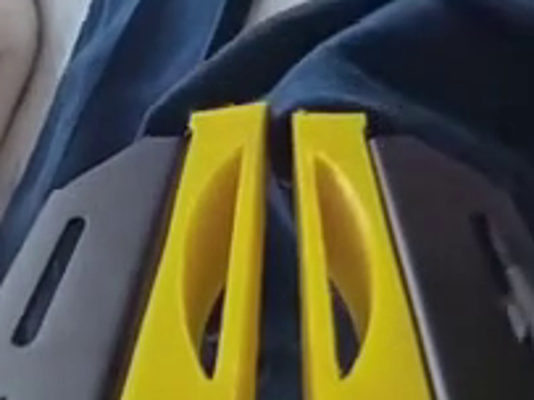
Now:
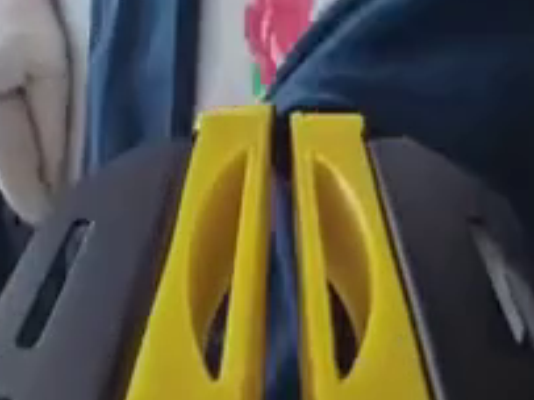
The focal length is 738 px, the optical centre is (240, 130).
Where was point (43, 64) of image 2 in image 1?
[10, 43]
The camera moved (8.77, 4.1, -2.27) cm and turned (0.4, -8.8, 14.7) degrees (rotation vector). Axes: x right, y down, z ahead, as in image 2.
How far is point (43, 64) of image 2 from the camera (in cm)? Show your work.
Match in image 1: (10, 43)
Lens distortion: too large to triangulate
Depth ≈ 85.8 cm
